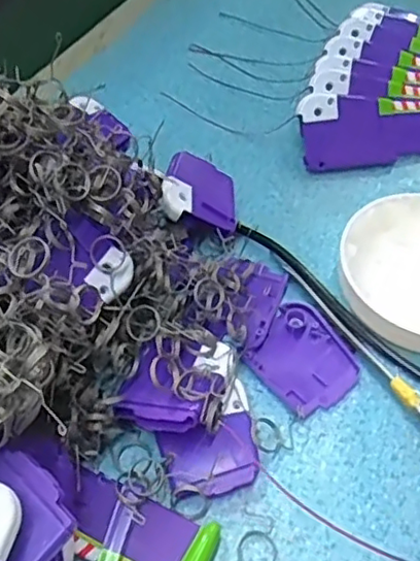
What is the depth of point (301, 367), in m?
0.353
